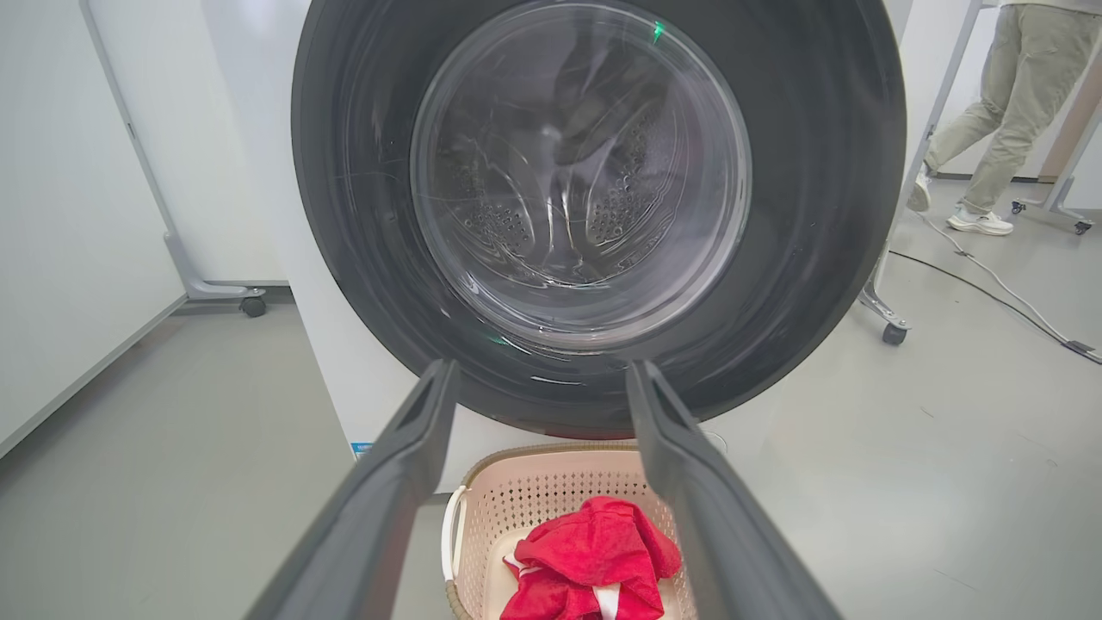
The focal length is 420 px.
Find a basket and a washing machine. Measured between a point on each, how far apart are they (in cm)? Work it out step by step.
Basket: at (529, 485), depth ~ 53.7 cm
Washing machine: at (579, 182), depth ~ 41.5 cm
Gap across the image ~ 35.7 cm
Depth gap = 53.7 - 41.5 = 12.2 cm
Distance = sqrt(gap across the image**2 + depth gap**2) = sqrt(35.7**2 + 12.2**2) = 37.7 cm
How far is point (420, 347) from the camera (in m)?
0.433
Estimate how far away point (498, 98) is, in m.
0.370
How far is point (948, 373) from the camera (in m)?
0.894
